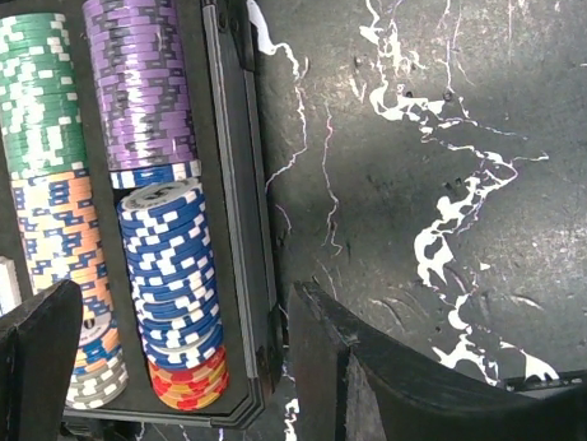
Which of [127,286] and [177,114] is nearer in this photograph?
[177,114]

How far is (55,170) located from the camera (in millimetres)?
225

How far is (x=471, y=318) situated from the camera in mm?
269

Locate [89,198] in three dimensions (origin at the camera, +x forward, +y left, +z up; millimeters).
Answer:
(236, 91, 10)

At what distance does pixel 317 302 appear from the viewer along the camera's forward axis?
125 millimetres

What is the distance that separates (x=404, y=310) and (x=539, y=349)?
60 millimetres

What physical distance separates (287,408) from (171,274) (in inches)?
4.72

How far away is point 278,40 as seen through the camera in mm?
260

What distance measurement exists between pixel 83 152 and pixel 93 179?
0.013 metres

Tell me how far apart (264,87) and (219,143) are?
5.7 cm

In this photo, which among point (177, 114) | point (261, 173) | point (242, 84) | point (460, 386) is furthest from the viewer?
point (261, 173)

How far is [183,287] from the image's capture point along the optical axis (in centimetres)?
22.5

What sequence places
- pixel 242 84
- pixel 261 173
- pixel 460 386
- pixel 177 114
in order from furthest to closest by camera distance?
pixel 261 173, pixel 242 84, pixel 177 114, pixel 460 386

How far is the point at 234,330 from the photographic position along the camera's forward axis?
0.787ft

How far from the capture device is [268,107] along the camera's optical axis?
268 mm

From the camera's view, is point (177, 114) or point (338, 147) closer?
point (177, 114)

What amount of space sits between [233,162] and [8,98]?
10.0 centimetres

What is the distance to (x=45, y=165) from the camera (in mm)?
224

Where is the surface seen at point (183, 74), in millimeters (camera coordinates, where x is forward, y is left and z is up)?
(218, 44, 59)

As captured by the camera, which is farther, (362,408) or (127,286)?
(127,286)

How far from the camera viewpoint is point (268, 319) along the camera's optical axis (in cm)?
26.0

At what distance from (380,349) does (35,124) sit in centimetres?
18.6

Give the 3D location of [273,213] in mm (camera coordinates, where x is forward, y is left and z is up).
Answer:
(278, 11, 3)
